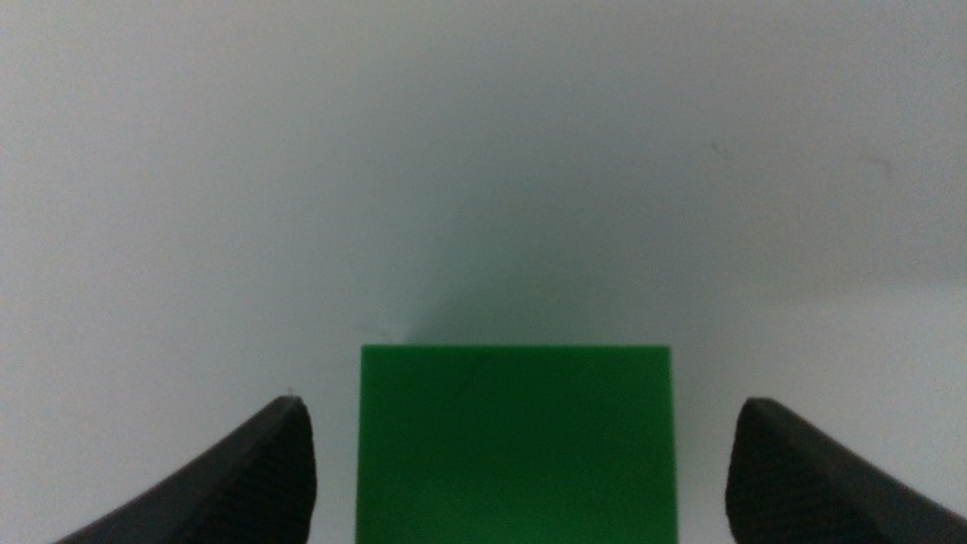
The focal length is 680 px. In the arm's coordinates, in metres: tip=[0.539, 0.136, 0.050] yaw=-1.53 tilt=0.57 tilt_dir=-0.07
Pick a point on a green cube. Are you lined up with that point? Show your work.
Green cube: at (515, 443)
Going straight down, the gripper lands at: (515, 459)
Offset right in the picture ≈ -0.001 m
Offset up in the picture ≈ 0.003 m
Picture right, in the arm's axes = (cos(yaw), sin(yaw)) = (cos(-1.53), sin(-1.53)) = (0.041, -0.999)
Picture up, in the arm's axes = (-sin(yaw), cos(yaw)) = (0.999, 0.041)
Move = offset right × picture right + offset up × picture up = -0.001 × (0.041, -0.999) + 0.003 × (0.999, 0.041) = (0.003, 0.001) m
Goal = tip + move = (0.539, 0.136) + (0.003, 0.001) = (0.542, 0.137) m
Length of the move = √(0.003² + 0.001²) = 0.003 m
Lined up (within 0.02 m)? 0.003 < 0.02, so yes
